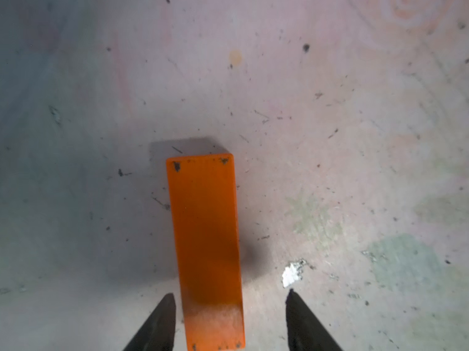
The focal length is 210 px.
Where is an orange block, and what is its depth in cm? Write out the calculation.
Pixel: (203, 191)
Edges: (177, 255), (238, 251)
Apparent size = sqrt((238 - 177)^2 + (255 - 251)^2) = 61 px
True size: about 2.7 cm
Depth = focal length * true size / apparent size = 210 * 2.7 / 61 = 9.3 cm
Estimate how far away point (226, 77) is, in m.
0.093
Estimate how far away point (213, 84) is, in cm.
9.3
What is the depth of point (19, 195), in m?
0.096
